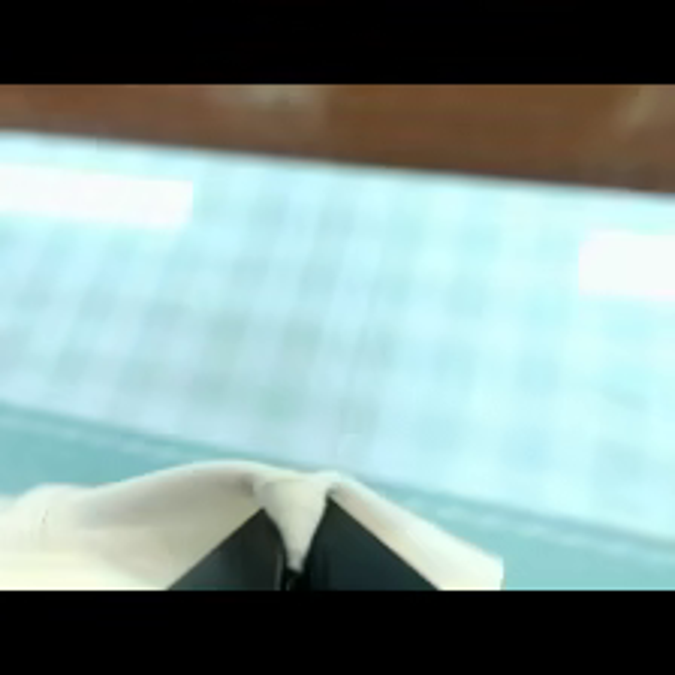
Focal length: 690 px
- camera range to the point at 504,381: 64.3 centimetres.
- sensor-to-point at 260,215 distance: 76.2 centimetres.
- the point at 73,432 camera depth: 69.9 centimetres.
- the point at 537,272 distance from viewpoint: 68.5 centimetres.
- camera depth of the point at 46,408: 71.4 centimetres.
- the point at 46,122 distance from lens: 86.0 centimetres.
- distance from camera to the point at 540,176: 72.4 centimetres.
